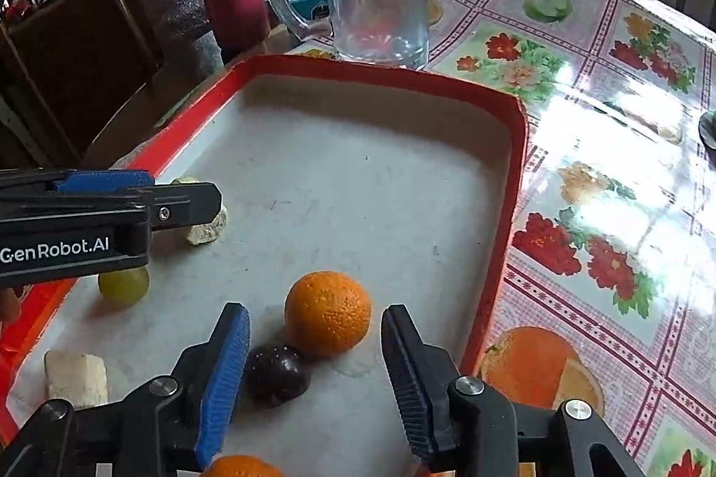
[request] Tell me which of the tray and the orange @ (328, 310) is more distant from the lens.
[reply] The tray.
[request] How wide must the gripper open to fit around the orange @ (328, 310)? (Unit: metres)
[reply] 0.034 m.
